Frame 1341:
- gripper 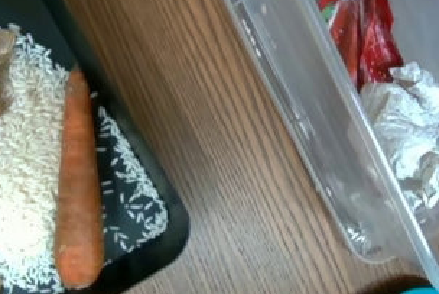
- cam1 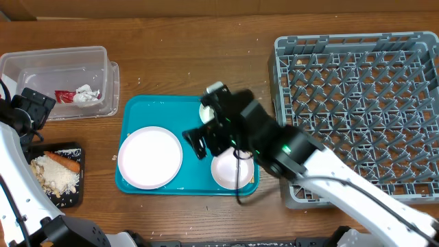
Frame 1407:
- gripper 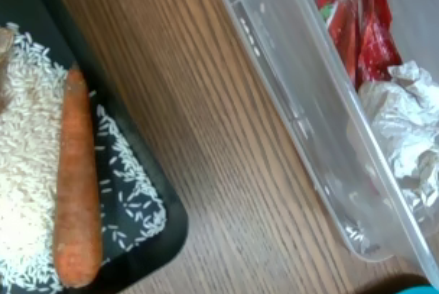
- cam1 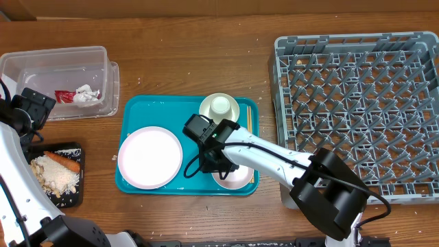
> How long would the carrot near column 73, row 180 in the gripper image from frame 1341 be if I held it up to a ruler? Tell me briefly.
Best guess, 12.8 cm.
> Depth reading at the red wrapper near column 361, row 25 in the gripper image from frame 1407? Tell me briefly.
29.0 cm or so.
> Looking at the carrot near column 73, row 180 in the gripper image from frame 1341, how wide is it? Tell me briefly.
Approximately 2.3 cm.
